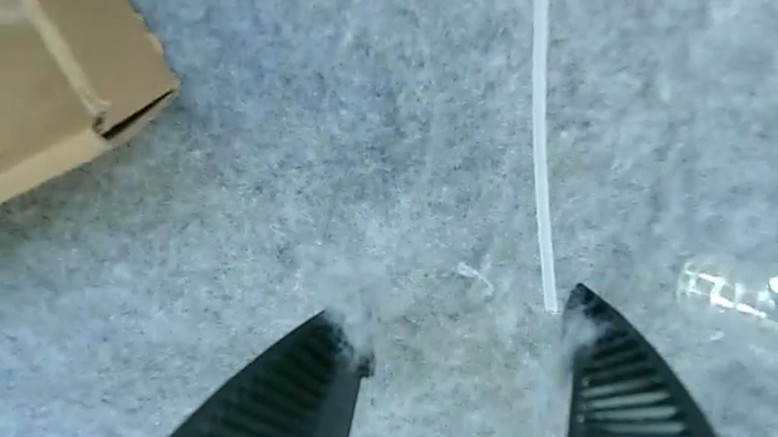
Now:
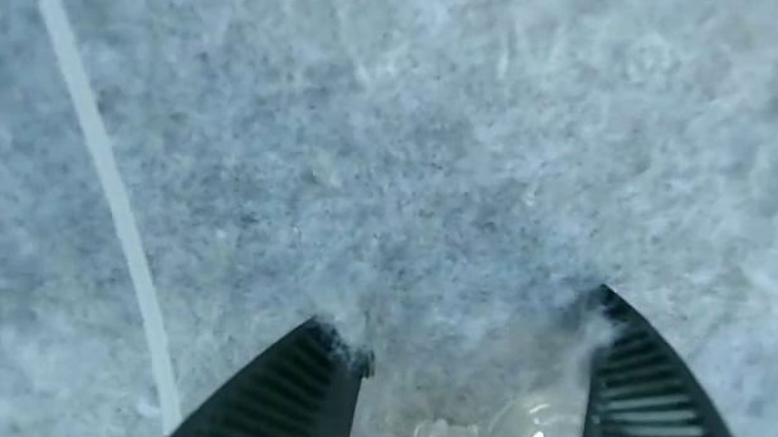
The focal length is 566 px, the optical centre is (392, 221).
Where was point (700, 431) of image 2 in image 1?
on the gripper
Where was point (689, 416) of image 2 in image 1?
on the gripper
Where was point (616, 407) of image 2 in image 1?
on the gripper
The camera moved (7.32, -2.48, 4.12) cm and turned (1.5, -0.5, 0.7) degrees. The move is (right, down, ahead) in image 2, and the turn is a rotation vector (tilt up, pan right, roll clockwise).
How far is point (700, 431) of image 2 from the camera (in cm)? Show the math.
In image 1: it moves with the camera, so can't triangulate
Depth by eye: about 8.5 cm
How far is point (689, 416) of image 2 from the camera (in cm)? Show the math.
In image 1: it moves with the camera, so can't triangulate
Depth by eye: about 8.8 cm
